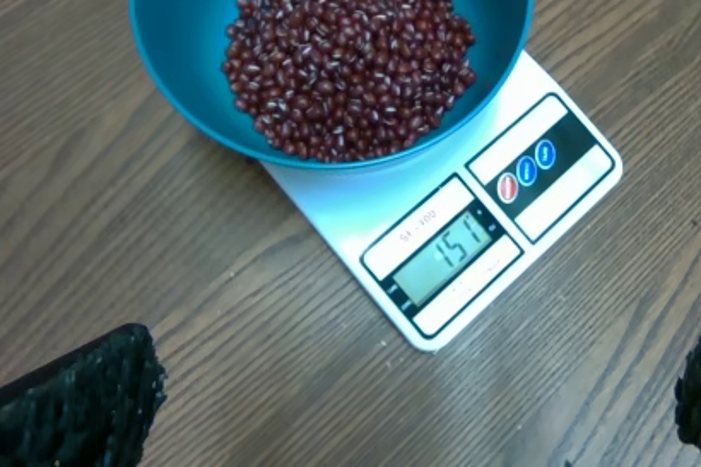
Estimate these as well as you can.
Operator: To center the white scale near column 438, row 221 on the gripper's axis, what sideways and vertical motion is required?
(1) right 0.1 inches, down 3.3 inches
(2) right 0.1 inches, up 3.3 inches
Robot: 1
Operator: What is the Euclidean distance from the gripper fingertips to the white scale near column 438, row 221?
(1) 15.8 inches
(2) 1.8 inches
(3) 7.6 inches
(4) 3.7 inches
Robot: 3
